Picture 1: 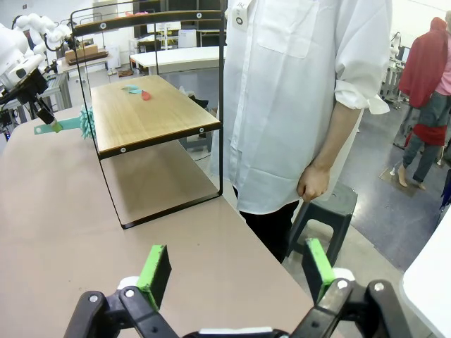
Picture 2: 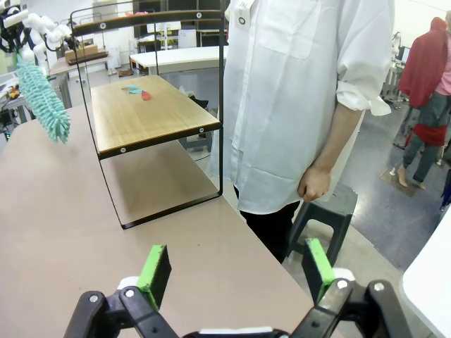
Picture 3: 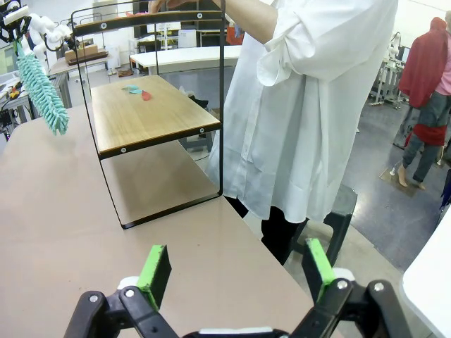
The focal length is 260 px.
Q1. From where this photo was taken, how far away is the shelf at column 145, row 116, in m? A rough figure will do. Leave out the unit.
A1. 0.45

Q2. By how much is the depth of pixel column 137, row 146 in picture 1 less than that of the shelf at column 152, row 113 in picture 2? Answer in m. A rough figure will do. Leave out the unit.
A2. 0.09

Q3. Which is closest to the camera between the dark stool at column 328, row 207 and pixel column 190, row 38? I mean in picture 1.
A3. dark stool at column 328, row 207

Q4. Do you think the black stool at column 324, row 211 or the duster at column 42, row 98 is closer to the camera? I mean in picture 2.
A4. duster

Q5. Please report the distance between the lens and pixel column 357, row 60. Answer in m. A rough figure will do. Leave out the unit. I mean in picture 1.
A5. 0.41

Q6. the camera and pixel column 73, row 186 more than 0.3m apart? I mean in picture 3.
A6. yes

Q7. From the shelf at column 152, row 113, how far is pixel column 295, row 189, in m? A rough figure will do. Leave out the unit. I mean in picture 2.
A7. 0.40

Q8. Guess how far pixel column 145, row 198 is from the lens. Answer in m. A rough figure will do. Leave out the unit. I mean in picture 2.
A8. 0.51

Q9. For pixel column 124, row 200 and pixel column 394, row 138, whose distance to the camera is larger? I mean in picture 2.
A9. pixel column 394, row 138

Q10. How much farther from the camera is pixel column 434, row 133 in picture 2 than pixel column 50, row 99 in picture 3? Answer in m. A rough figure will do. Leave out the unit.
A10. 0.99

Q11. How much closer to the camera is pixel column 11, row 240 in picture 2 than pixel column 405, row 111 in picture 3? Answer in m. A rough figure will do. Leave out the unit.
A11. 3.34

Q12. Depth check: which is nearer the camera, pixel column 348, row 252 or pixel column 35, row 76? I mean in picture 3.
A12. pixel column 35, row 76

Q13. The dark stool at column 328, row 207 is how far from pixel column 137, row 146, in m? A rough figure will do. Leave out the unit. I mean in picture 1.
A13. 1.06

